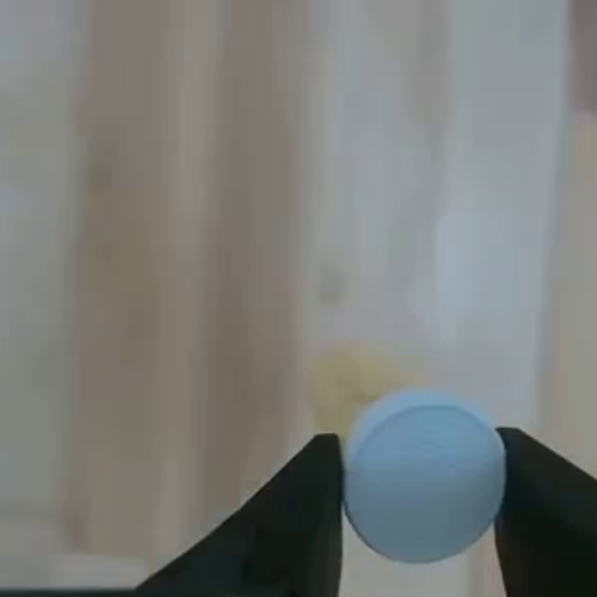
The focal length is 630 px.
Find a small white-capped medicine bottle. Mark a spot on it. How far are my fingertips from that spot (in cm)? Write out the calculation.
Where the fingertips would meet: pixel (397, 456), depth ≈ 10.9 cm
Small white-capped medicine bottle: pixel (424, 474), depth ≈ 9.2 cm
Ahead = object depth − fingertip depth = 9.2 − 10.9 = -1.7 cm
Right of the fingertips ≈ 0.2 cm
Down from the fingertips ≈ 0.0 cm
Straight-line distance = √(ahead² + right² + down²) = √((-1.7)² + 0.2² + 0.0²) = 1.7 cm
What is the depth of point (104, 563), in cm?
23.1
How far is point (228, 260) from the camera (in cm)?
22.4
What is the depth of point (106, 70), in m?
0.214
